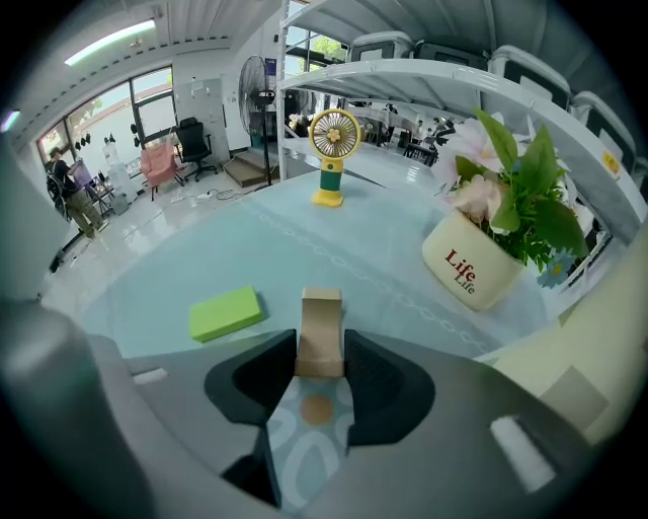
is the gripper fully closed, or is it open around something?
partly open, around a tan block
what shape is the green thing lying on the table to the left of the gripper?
a flat rectangular block
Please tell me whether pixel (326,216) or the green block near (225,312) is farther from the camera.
pixel (326,216)
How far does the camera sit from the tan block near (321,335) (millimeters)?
102
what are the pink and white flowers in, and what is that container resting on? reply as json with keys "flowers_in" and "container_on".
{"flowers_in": "white pot", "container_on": "table"}
